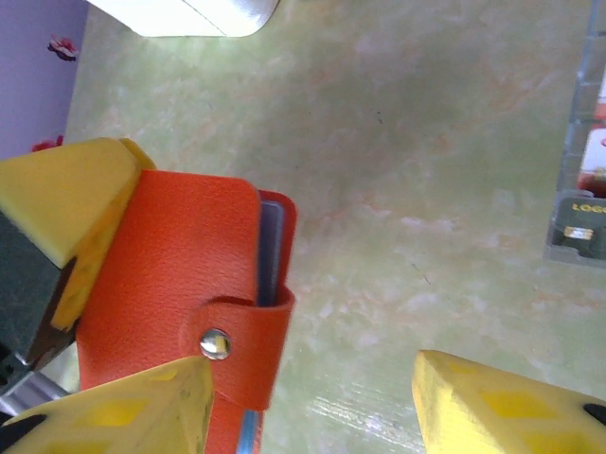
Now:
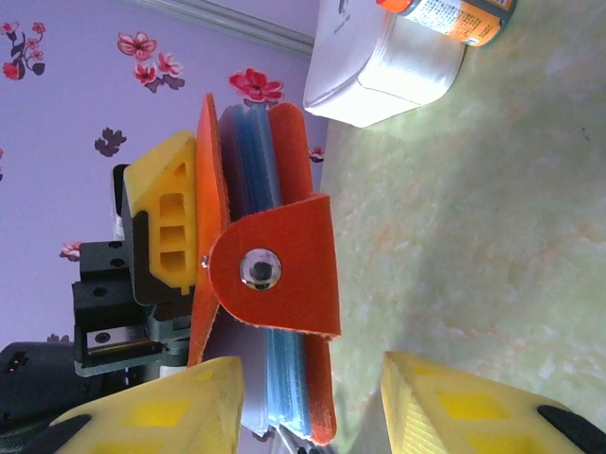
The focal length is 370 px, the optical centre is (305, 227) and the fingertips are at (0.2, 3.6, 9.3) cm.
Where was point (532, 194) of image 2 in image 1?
[330, 159]
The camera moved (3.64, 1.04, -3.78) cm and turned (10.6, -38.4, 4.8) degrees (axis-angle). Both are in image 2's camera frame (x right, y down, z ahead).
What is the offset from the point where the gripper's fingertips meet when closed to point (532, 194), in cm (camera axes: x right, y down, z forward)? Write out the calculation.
In image 1: (330, 159)
Lens distortion: small
Without the rotation = (330, 159) rotated by (-10.6, 38.4, -4.8) degrees = (632, 205)
Parallax in x = 632 - 532 = 100 px
Pixels from centre = 632 - 305 = 327 px
Depth = (focal length * move right - pixels from centre * move ahead) / parallax = (370 * 3.64 - 327 * (-3.78)) / 100 = (1346.8 - (-1236.06)) / 100 = 2582.86 / 100 = 25.8 cm
Right of the camera ~ 16.0 cm
Down from the camera ~ -2.4 cm
Offset = (right, down, depth) - fingertips = (16.0, -2.4, 25.8) - (0.2, 3.6, 9.3) = (15.8, -6.0, 16.5) cm
Between the fingers? no
